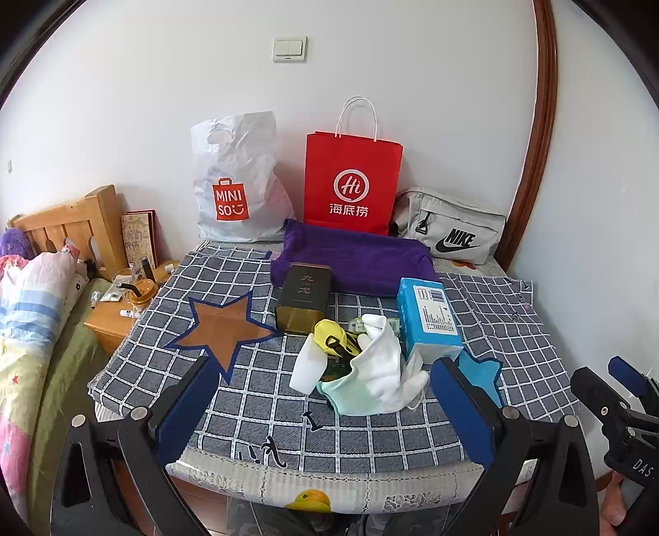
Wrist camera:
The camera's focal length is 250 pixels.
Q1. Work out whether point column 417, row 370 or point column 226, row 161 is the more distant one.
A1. Point column 226, row 161 is deeper.

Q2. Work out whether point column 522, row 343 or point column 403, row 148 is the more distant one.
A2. Point column 403, row 148 is deeper.

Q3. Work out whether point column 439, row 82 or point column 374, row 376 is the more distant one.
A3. Point column 439, row 82 is deeper.

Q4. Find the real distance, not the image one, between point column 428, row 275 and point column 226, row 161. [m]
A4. Best guess: 0.516 m.

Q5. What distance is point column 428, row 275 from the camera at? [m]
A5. Depth: 0.549 m.

